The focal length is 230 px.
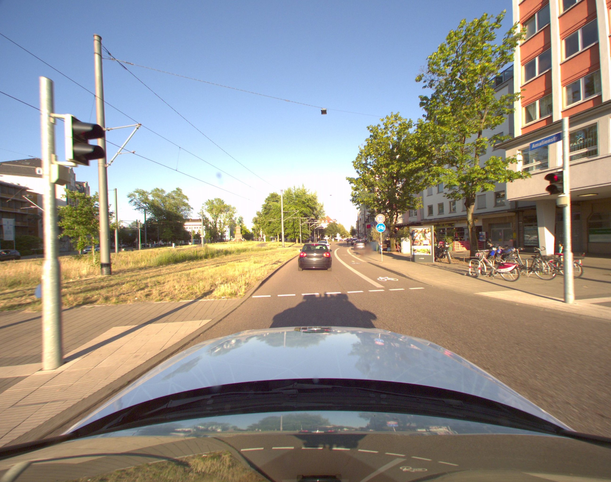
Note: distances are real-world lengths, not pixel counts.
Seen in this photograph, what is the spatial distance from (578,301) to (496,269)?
3007mm

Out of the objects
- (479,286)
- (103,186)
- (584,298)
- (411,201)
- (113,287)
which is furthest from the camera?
(411,201)

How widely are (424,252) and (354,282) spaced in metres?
8.31

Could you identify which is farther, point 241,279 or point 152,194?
point 152,194

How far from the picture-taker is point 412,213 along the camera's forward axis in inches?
1510

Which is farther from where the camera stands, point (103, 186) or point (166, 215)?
point (166, 215)

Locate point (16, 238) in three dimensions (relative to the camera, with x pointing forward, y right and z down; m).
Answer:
(45.21, -58.06, -0.12)

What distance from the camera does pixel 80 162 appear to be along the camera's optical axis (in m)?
2.85

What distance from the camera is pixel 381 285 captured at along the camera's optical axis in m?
7.93

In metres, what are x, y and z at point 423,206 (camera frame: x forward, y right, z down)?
(34.33, 17.06, -4.95)

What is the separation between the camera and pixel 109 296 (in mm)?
6404

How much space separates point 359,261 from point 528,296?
1140 cm

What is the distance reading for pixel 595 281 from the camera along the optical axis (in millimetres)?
8191

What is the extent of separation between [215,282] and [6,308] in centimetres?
484

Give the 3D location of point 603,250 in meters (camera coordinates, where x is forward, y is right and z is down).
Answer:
(16.56, 21.30, 0.80)

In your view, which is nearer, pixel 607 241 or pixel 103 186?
pixel 103 186

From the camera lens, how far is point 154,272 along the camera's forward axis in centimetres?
1189

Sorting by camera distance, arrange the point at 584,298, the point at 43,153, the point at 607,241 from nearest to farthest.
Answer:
1. the point at 43,153
2. the point at 584,298
3. the point at 607,241

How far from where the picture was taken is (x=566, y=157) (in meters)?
5.52

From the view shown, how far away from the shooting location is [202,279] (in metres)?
8.98

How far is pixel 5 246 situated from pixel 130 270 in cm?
6569

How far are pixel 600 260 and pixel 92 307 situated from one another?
23.0 m

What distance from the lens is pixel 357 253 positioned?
2682 centimetres
